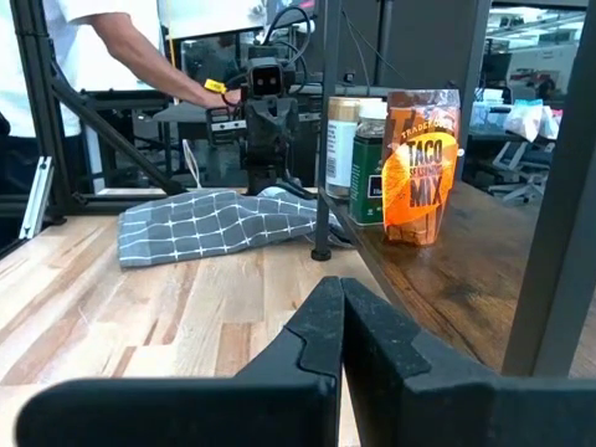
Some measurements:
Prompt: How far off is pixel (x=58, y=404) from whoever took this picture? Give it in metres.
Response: roughly 0.035 m

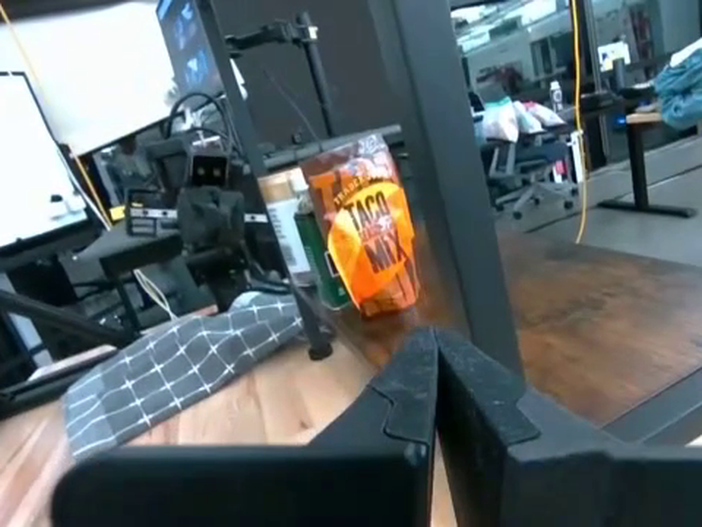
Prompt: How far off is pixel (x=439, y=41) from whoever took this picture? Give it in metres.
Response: roughly 0.114 m

